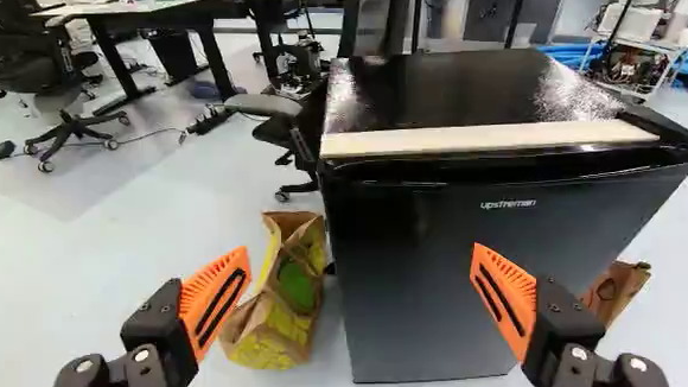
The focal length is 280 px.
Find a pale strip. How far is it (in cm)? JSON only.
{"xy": [488, 139], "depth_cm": 34.7}
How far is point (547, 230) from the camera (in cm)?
39.3
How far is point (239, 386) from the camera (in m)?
0.843
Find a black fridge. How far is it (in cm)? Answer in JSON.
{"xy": [424, 291], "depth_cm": 48.9}
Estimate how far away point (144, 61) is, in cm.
361.1
